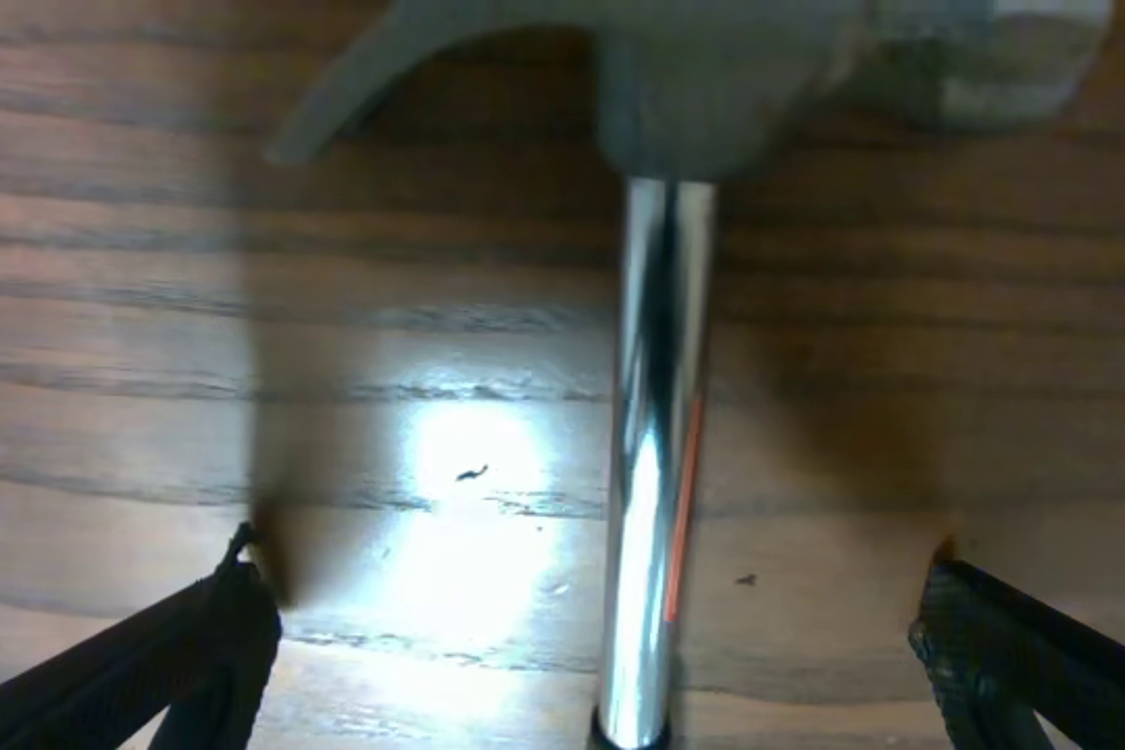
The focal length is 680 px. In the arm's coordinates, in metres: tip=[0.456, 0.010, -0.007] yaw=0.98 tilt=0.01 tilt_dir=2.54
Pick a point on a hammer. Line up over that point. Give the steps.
Hammer: at (715, 65)
Spot straight below the gripper: (590, 620)
Gap right in the image ≈ 0.010 m
Gap up in the image ≈ 0.071 m
Image right, in the arm's axes = (cos(yaw), sin(yaw)) = (cos(0.98), sin(0.98)) = (0.557, 0.830)
Image up, in the arm's axes = (-sin(yaw), cos(yaw)) = (-0.830, 0.557)
Move = gap right · image right + gap up · image up = 0.010 · (0.557, 0.830) + 0.071 · (-0.830, 0.557) = (-0.053, 0.048) m
New position = tip + move = (0.456, 0.010) + (-0.053, 0.048) = (0.403, 0.058) m
Distance to move = √((-0.053)² + 0.048²) = 0.072 m
Lined up before moving (within 0.02 m)? 0.072 ≥ 0.02, so no
